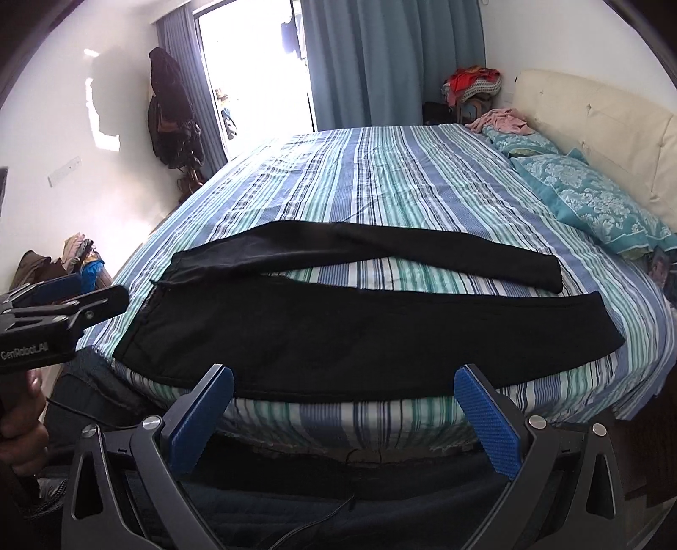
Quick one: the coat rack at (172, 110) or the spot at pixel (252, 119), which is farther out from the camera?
The spot at pixel (252, 119)

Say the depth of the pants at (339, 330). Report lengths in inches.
14.3in

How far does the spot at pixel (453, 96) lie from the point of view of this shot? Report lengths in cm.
159.8cm

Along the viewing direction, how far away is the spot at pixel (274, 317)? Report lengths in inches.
15.3in

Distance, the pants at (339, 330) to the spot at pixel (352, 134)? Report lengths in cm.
143.0cm

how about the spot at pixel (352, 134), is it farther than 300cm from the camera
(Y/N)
N

